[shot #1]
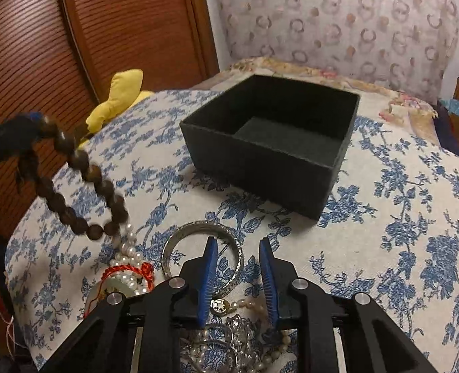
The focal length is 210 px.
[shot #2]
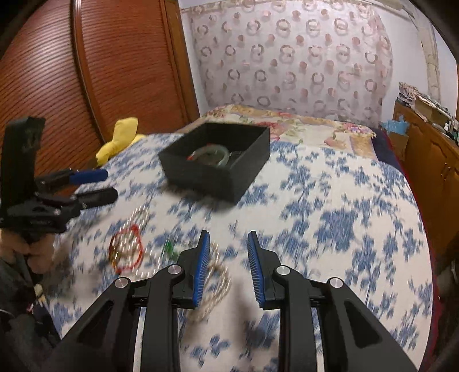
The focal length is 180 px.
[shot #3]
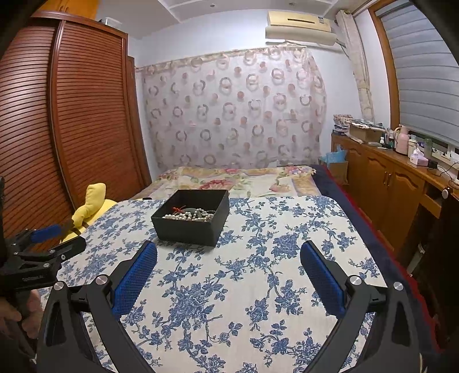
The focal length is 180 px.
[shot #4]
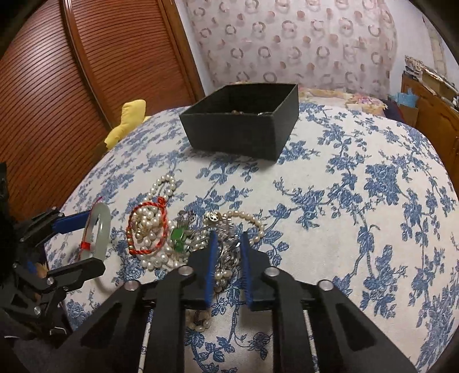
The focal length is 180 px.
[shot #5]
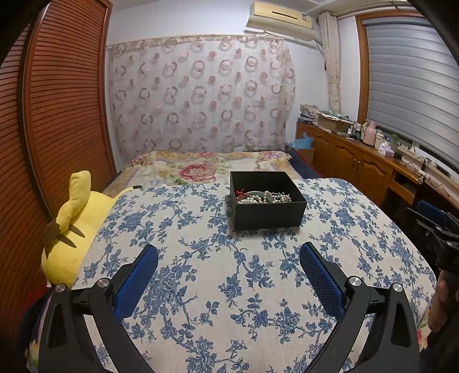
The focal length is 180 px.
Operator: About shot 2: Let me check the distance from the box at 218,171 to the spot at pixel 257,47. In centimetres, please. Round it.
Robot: Just about 204 cm.
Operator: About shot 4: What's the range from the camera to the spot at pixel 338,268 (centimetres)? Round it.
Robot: Roughly 10 cm from the viewpoint.
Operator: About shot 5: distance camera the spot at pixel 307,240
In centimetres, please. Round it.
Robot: Its depth is about 29 cm.
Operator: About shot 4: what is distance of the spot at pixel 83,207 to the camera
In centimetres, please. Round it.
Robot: Roughly 24 cm from the viewpoint.
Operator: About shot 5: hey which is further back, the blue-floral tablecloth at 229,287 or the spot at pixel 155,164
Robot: The spot at pixel 155,164 lies farther out.
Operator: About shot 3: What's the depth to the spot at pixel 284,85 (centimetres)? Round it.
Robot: Estimated at 175 cm.
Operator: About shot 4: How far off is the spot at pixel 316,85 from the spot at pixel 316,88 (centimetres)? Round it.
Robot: Roughly 5 cm in a straight line.
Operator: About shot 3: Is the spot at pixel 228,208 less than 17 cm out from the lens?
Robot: nope
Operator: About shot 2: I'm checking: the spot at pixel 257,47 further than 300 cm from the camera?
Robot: nope
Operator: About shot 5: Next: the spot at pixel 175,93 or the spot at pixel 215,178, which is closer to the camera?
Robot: Going with the spot at pixel 215,178.
